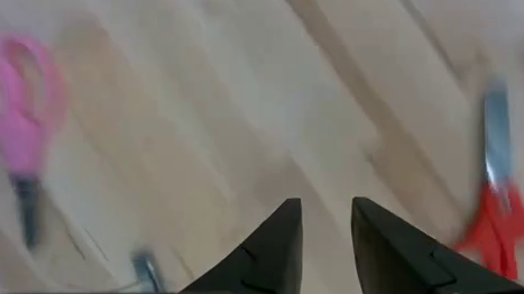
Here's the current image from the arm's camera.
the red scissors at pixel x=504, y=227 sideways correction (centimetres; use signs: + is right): 9
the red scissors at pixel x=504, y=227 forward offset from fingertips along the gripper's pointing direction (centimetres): 6
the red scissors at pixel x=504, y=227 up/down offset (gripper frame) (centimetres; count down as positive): 4
